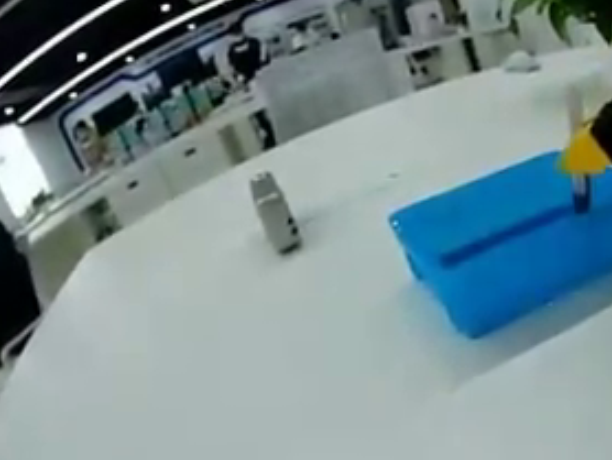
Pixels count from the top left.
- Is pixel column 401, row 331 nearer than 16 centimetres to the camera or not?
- no
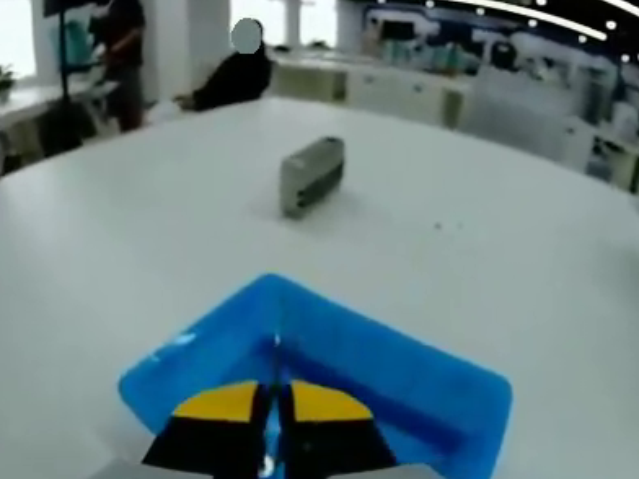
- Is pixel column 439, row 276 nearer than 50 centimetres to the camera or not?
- yes
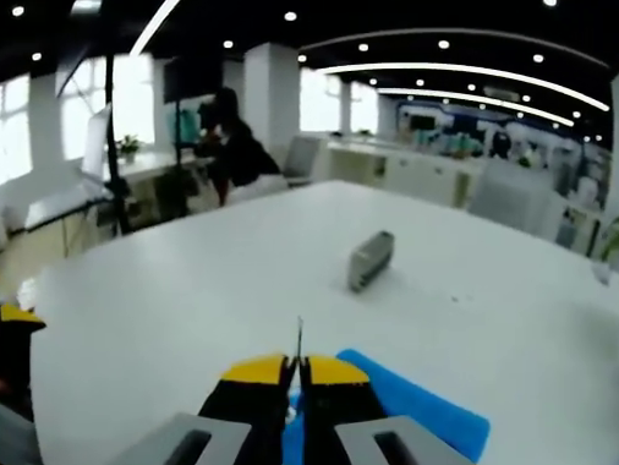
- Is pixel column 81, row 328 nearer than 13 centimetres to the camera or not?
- no
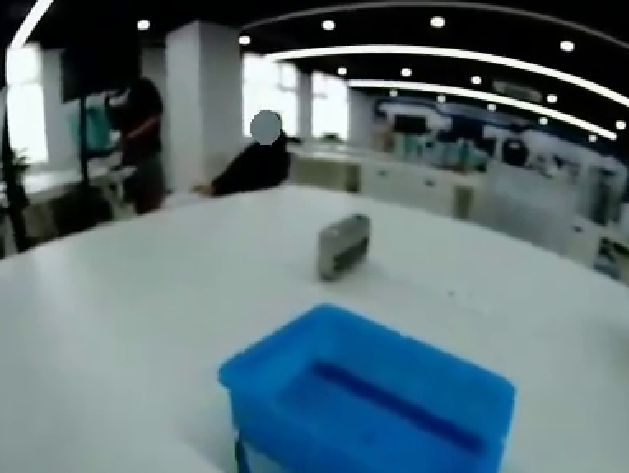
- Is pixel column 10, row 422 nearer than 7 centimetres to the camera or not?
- no
